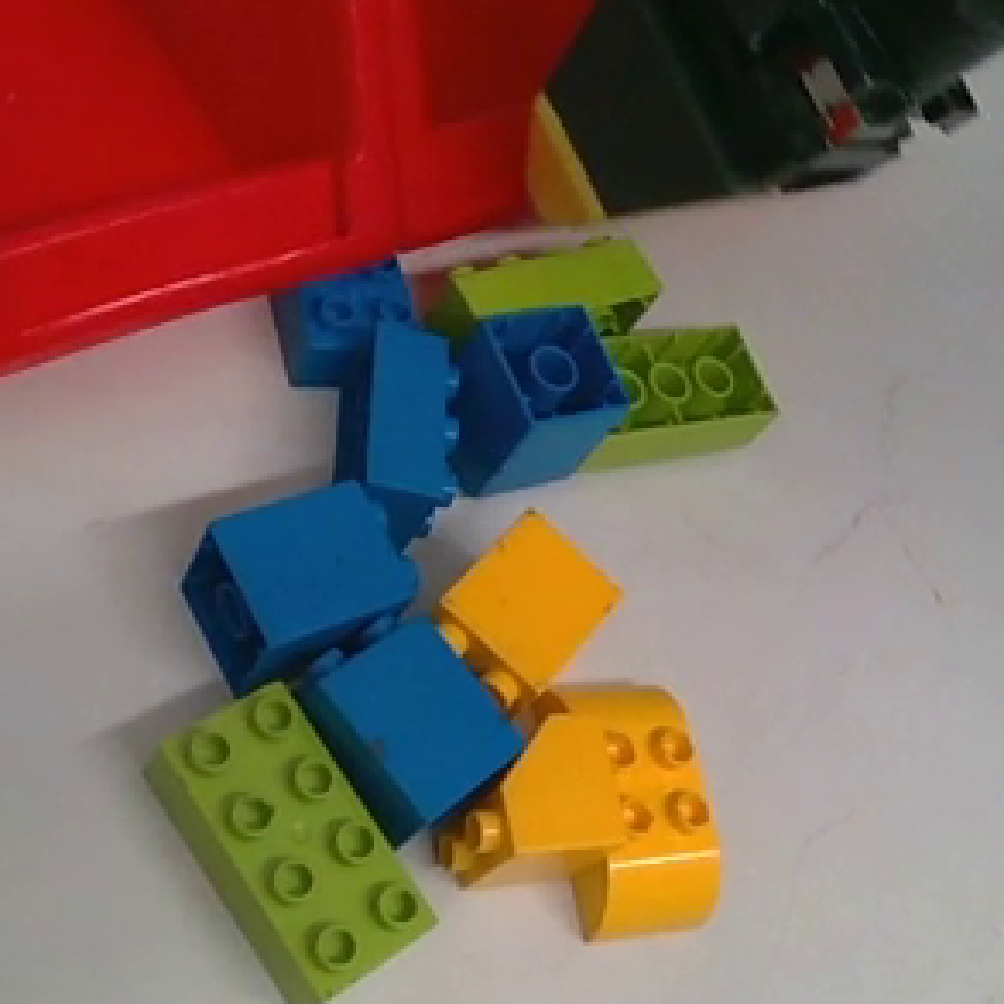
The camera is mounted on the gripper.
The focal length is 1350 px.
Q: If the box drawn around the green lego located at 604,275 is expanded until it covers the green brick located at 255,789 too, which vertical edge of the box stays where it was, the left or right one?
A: Right.
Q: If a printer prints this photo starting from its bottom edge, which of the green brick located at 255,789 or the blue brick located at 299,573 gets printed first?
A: The green brick.
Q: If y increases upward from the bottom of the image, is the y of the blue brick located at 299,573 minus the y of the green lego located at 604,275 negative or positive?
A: Negative.
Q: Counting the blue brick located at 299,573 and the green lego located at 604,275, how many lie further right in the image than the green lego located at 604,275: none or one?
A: None.
